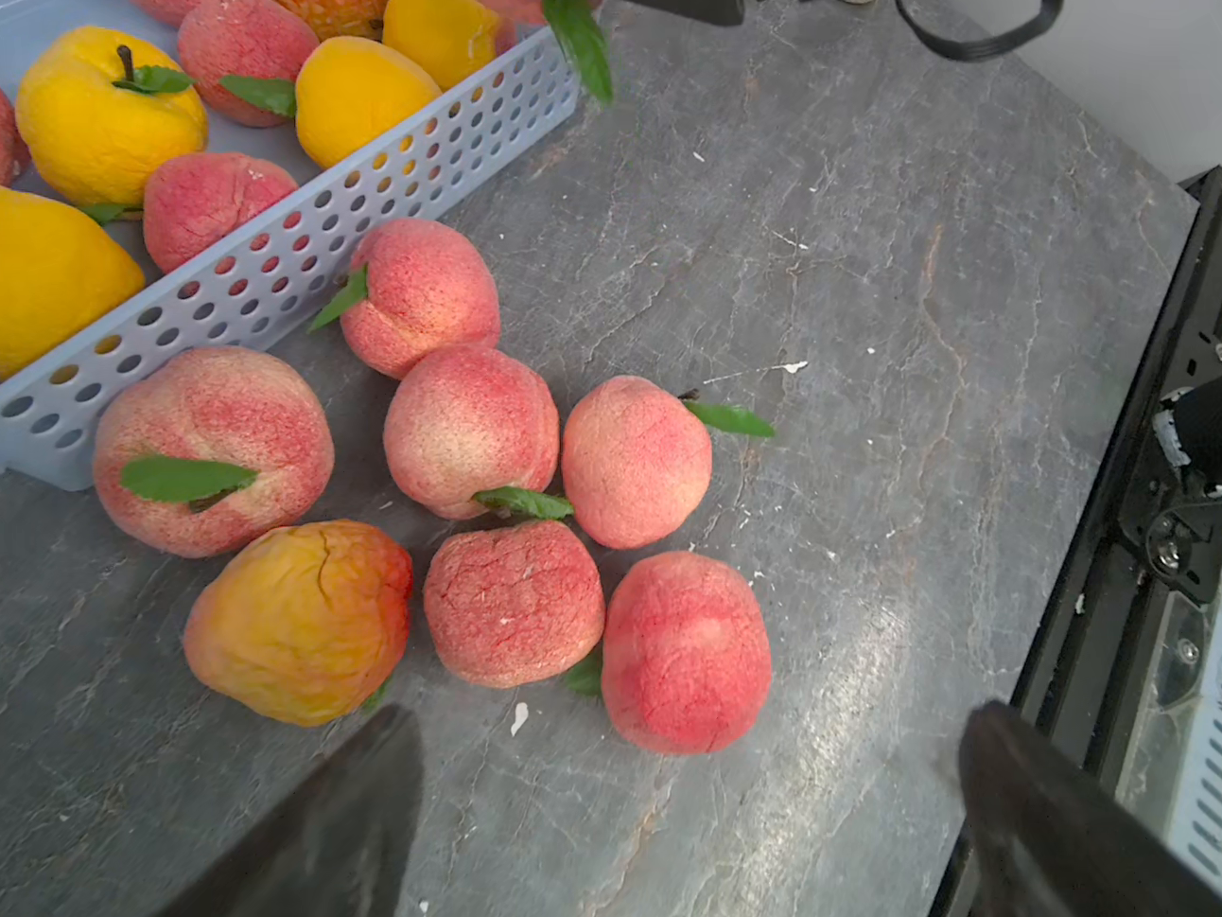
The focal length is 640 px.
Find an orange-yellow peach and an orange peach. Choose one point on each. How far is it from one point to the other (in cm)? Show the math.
Orange-yellow peach: at (301, 619), depth ≈ 21.1 cm
Orange peach: at (471, 418), depth ≈ 24.3 cm
Offset across the image ≈ 7.5 cm
Depth offset = 24.3 - 21.1 = 3.2 cm
Total distance = sqrt(offset across the image^2 + depth offset^2) = sqrt(7.5^2 + 3.2^2) = 8.2 cm
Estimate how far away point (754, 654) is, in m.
0.244
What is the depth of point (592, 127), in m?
0.412
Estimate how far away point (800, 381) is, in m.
0.374
